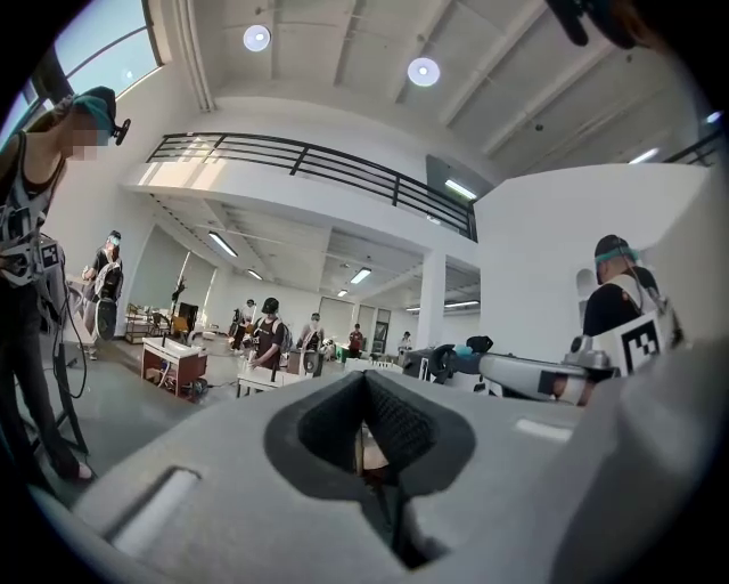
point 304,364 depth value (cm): 339.6
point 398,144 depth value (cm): 294.9
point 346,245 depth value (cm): 315.8
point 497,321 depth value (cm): 209.0
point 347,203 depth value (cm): 200.6
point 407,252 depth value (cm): 300.3
